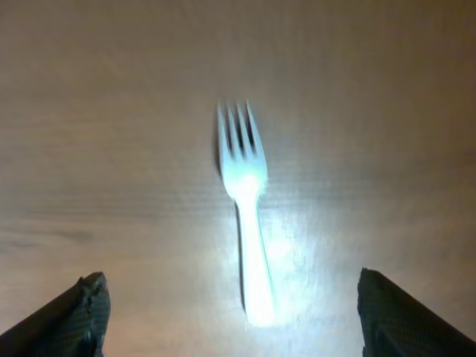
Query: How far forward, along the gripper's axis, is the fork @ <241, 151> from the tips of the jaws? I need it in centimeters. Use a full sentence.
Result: Only counting the approach direction, the fork @ <241, 151> is forward of the fingertip plane by 11.3 centimeters.
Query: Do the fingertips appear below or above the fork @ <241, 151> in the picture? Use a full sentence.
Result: The fingertips appear below the fork @ <241, 151> in the picture.
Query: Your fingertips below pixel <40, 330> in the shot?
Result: No.
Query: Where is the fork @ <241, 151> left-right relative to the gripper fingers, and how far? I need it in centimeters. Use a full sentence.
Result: Seen from the wrist camera, the fork @ <241, 151> is offset from the fingertips by 0.9 centimeters right.
